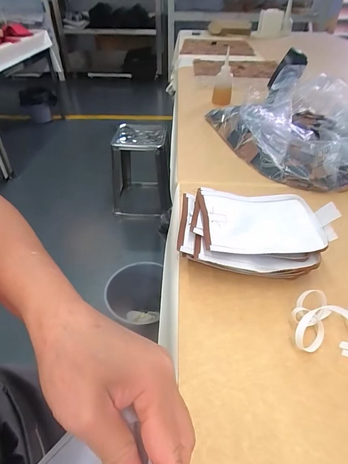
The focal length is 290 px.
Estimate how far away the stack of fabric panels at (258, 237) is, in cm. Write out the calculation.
Edge pixels: (180, 221), (329, 241)
Real size ~ 23.6 cm
Size in pixels = sqrt((329 - 180)**2 + (241 - 221)**2) = 150 px
Distance from the camera = focal length * real size / size in pixels = 290 * 23.6 / 150 = 45.6 cm
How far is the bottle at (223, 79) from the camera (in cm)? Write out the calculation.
Edge pixels: (228, 46), (220, 106)
Real size ~ 20.3 cm
Size in pixels = sqrt((228 - 220)**2 + (106 - 46)**2) = 61 px
Distance from the camera = focal length * real size / size in pixels = 290 * 20.3 / 61 = 96.5 cm
